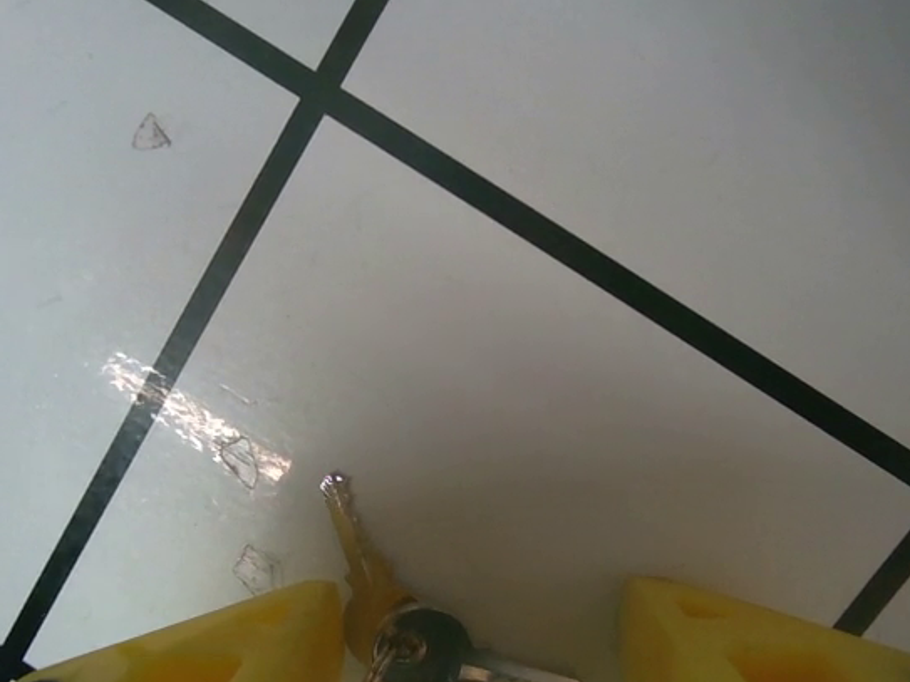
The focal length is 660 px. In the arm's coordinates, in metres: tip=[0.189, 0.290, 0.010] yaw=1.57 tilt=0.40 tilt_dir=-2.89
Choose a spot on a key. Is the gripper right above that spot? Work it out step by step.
Key: pixel (357, 550)
Spot straight below the gripper: (481, 608)
Offset right in the image: about -0.018 m
Offset up in the image: about 0.009 m
Image right, in the arm's axes = (cos(yaw), sin(yaw)) = (cos(1.57), sin(1.57)) = (0.001, 1.000)
Image up, in the arm's axes = (-sin(yaw), cos(yaw)) = (-1.000, 0.001)
Move = offset right * image right + offset up * image up = -0.018 * (0.001, 1.000) + 0.009 * (-1.000, 0.001) = (-0.009, -0.018) m
Goal = tip + move = (0.189, 0.290) + (-0.009, -0.018) = (0.180, 0.272) m
Distance to move = sqrt((-0.009)^2 + (-0.018)^2) = 0.02012 m
Lined up (within 0.02 m)? 0.02012 >= 0.02, so no
